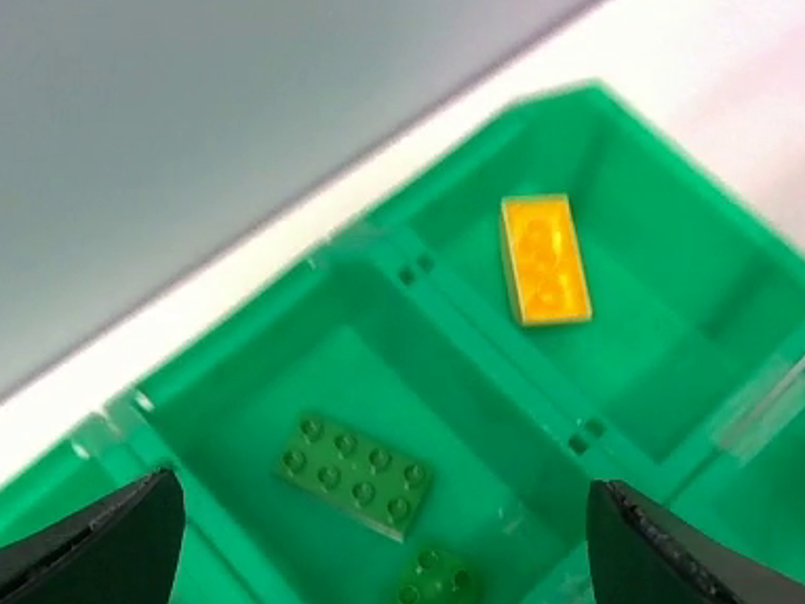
1. Give the depth of the green brick at x=340, y=464 relative to the camera.
A. 5 in
B. 8 in
C. 14 in
C
2. Is the width of the green brick at x=340, y=464 above 0.59 in?
A. No
B. Yes
B
3. Along the viewing direction, how far away is the yellow brick at x=546, y=274?
A. 35 in
B. 23 in
C. 15 in
C
